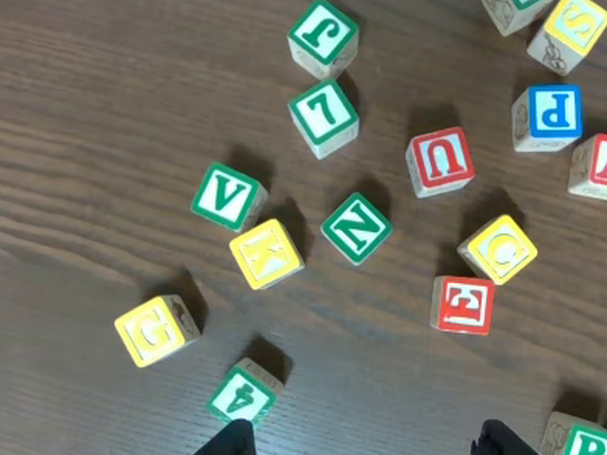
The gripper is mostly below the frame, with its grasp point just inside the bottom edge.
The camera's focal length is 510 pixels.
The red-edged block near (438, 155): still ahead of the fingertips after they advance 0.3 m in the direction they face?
no
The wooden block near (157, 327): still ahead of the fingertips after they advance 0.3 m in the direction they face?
no
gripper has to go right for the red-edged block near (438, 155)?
yes
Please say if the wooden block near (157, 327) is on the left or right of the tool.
left
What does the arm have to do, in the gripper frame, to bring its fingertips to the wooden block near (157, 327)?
0.111 m to the left, then 0.076 m down, then 0.162 m forward
